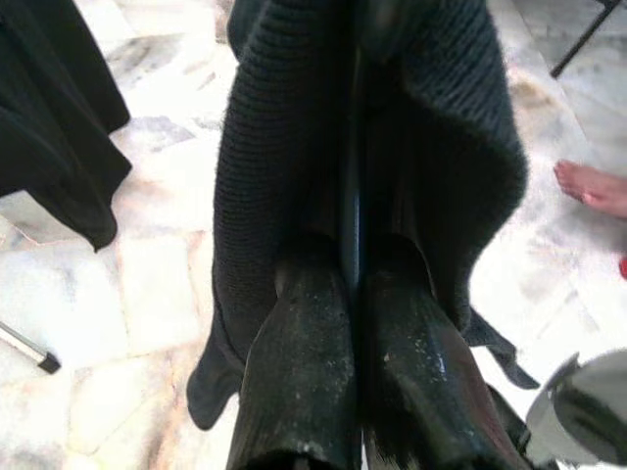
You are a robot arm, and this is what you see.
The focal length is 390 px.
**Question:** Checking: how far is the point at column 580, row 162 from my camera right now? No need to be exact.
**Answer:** 0.97 m

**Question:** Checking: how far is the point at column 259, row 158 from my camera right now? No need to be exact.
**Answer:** 0.07 m

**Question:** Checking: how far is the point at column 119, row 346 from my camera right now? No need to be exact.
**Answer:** 0.77 m

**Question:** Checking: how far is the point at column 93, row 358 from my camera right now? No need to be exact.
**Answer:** 0.76 m

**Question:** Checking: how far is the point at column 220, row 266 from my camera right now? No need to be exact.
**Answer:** 0.09 m

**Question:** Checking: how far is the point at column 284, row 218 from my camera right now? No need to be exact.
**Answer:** 0.08 m

